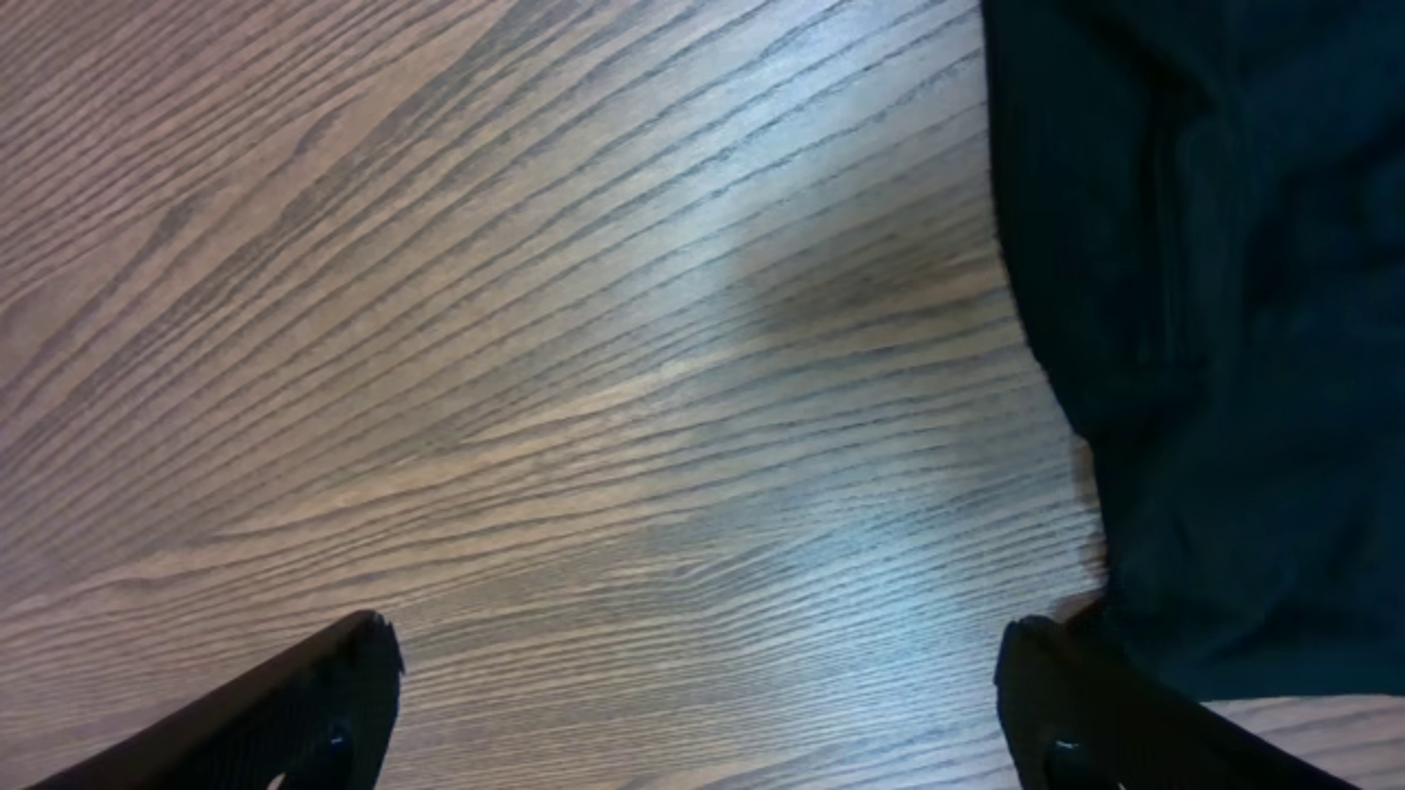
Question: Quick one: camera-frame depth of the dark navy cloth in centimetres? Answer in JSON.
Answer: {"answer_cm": 15.8}

